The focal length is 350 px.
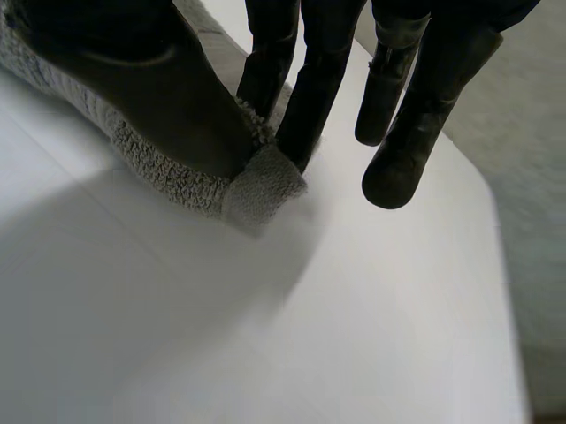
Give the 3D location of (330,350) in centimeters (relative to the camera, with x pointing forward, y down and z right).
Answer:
(20.7, 8.4, 3.0)

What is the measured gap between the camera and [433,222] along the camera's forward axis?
38.0cm

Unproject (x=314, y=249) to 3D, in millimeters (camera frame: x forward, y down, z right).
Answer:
(236, 27, 23)

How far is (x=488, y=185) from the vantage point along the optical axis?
0.591m

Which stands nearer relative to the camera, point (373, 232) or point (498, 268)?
point (373, 232)

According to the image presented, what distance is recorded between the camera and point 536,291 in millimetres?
650

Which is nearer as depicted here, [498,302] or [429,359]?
[429,359]

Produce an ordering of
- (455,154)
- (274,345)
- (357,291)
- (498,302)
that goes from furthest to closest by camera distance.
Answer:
1. (455,154)
2. (498,302)
3. (357,291)
4. (274,345)

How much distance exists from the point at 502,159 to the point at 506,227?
13.2cm

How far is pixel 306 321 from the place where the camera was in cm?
20.4

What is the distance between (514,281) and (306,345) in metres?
0.637

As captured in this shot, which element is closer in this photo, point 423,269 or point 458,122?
point 423,269

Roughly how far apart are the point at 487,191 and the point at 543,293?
26.7cm

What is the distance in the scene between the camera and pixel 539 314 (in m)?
0.671

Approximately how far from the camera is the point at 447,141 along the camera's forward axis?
560 mm

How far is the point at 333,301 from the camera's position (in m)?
0.226

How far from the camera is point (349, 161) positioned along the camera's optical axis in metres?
0.325

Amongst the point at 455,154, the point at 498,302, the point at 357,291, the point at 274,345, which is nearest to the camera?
the point at 274,345

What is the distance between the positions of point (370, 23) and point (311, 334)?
0.515 m

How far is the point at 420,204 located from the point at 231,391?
29.6cm

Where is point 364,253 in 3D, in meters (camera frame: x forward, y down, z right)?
(0.270, 0.034, 0.066)

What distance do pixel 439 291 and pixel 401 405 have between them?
0.116 metres

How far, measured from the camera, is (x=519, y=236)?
0.612 metres
